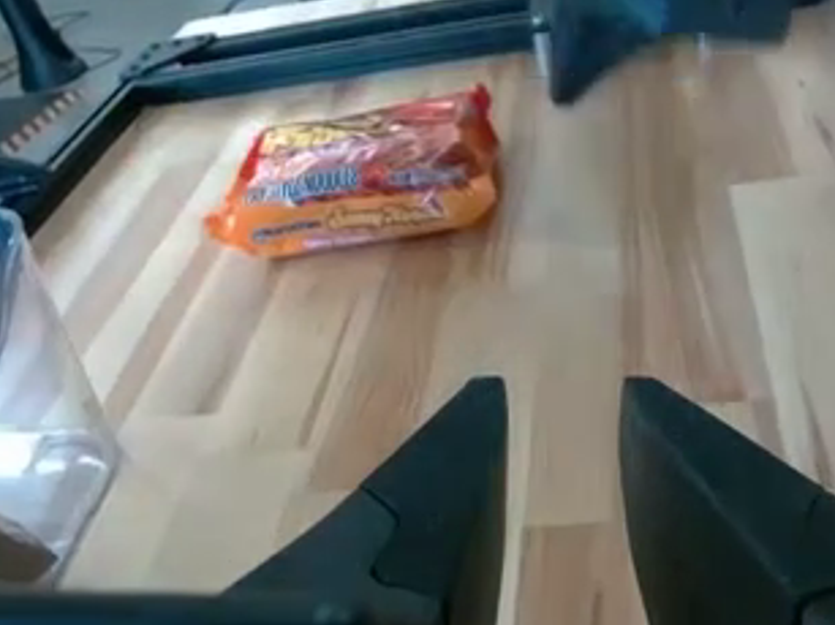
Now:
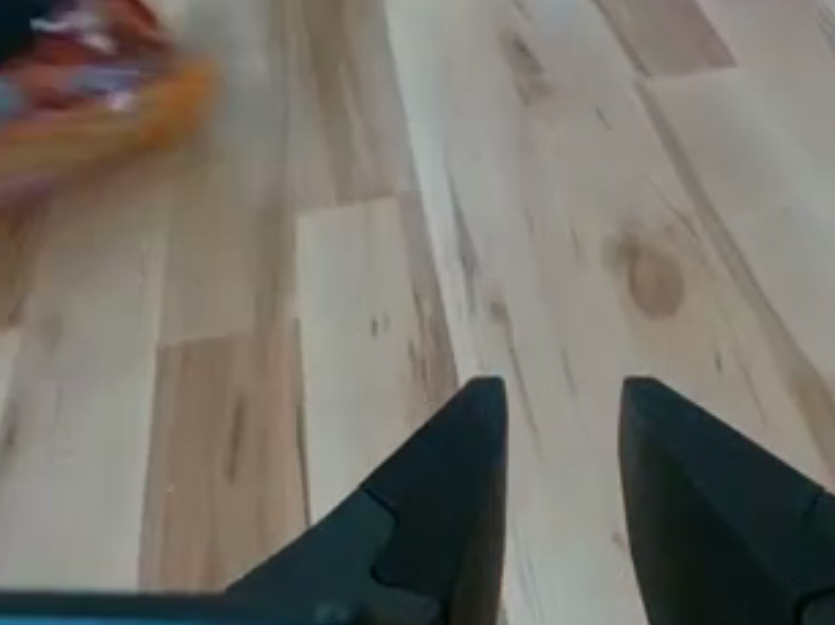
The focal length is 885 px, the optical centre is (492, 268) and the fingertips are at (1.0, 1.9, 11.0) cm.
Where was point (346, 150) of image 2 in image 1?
[699, 349]
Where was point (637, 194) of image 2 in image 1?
out of view
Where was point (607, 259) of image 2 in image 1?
out of view
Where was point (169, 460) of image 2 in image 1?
out of view
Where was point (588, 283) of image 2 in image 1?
out of view
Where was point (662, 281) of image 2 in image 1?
out of view
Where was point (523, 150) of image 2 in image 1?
out of view
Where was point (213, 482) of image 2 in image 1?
out of view
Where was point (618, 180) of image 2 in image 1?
out of view
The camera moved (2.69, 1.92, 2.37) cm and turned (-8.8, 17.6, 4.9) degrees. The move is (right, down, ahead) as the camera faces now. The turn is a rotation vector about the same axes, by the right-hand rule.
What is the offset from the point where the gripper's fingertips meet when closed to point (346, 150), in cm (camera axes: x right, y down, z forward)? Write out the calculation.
Same point in image 1: (699, 349)
Lens distortion: small
Corrected for the turn = (699, 349) rotated by (8.8, -17.6, -4.9) degrees = (423, 206)
Shift in x = 423 - 346 = 77 px
Pixels from centre = 423 - 492 = -69 px
Depth = (focal length * move right - pixels from centre * move ahead) / shift = (885 * 2.69 - (-69) * 2.37) / 77 = (2380.65 - (-163.53)) / 77 = 2544.18 / 77 = 33.0 cm
Right of the camera = (x - centre x) * depth / focal length = (346 - 492) * 33.0 / 885 = -5.4 cm
Down from the camera = (y - centre y) * depth / focal length = (150 - 268) * 33.0 / 885 = -4.4 cm
Offset = (right, down, depth) - fingertips = (-5.4, -4.4, 33.0) - (1.0, 1.9, 11.0) = (-6.4, -6.3, 22.0) cm
Is that point where the fingertips would close? no
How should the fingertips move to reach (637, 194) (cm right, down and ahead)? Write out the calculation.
Same point in image 1: out of view, so can't triangulate
Depth by eye: about 30.1 cm
Right of the camera = (x - centre x) * depth / focal length = (637 - 492) * 30.1 / 885 = 4.9 cm
Down from the camera = (y - centre y) * depth / focal length = (194 - 268) * 30.1 / 885 = -2.5 cm
Offset = (right, down, depth) - fingertips = (4.9, -2.5, 30.1) - (1.0, 1.9, 11.0) = (3.9, -4.4, 19.1) cm
Is that point where the fingertips would close? no
